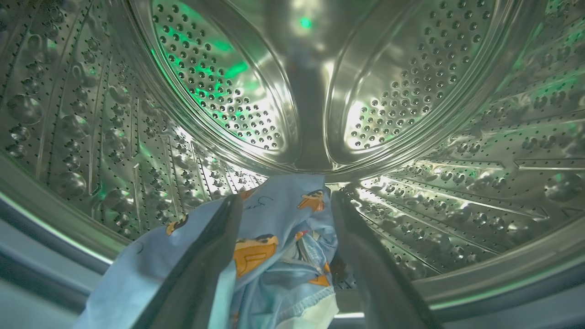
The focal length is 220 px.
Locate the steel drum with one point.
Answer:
(219, 82)

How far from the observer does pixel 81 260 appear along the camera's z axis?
141 millimetres

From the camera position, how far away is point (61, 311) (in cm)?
12.2

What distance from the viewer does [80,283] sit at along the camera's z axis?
0.134 m

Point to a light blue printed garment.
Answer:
[273, 247]

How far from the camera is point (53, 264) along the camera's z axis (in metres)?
0.131

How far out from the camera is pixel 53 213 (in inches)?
5.63

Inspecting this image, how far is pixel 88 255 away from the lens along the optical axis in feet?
0.469
